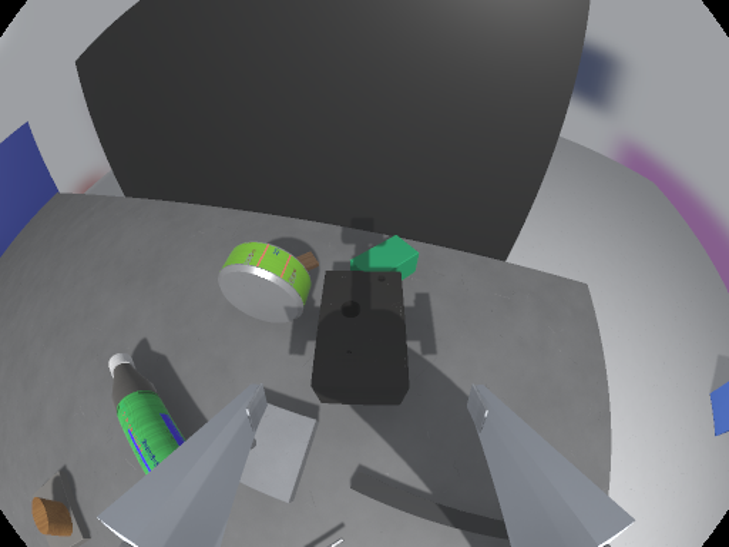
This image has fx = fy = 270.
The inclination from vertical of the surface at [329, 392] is 1 degree.
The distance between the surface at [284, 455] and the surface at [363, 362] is 10 cm.
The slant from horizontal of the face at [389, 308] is 0 degrees.
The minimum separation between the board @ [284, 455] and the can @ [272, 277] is 8 cm.
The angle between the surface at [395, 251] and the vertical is 90 degrees.
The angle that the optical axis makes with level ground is 49 degrees.
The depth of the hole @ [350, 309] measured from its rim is 2 cm.
